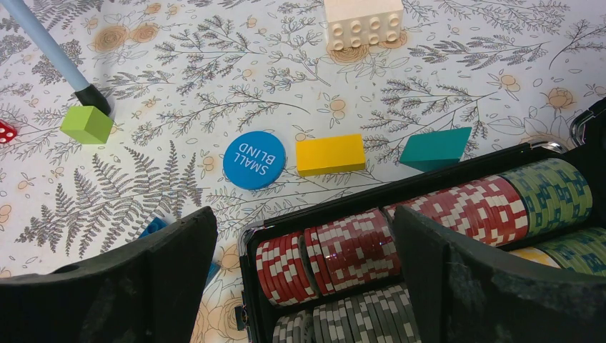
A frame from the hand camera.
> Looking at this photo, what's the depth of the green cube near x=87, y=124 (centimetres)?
25.9 cm
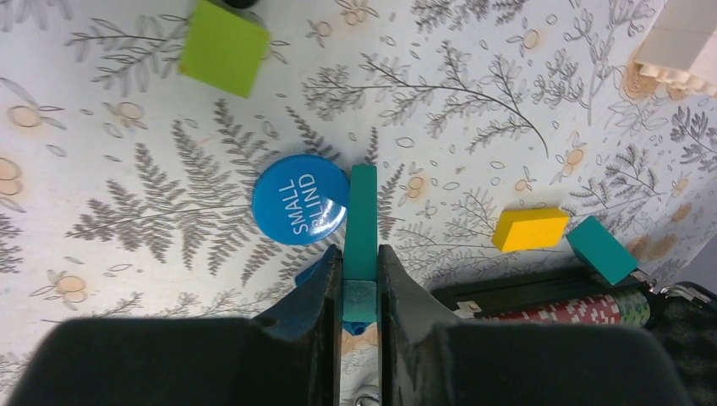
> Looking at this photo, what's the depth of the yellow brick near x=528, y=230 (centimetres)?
24.3 cm
